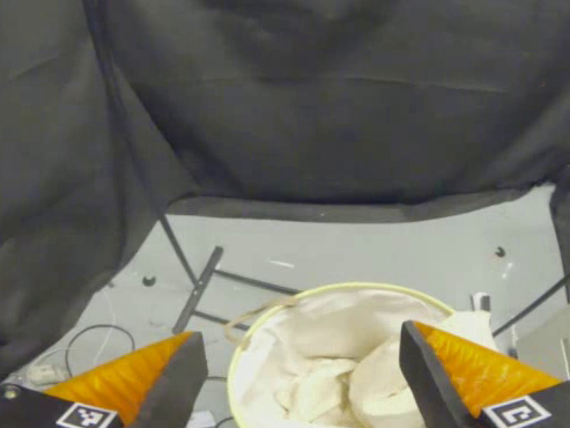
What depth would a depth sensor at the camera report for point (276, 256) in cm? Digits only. 140.0
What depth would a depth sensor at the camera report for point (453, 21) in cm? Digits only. 76.0
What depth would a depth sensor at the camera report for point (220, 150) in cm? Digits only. 130.4
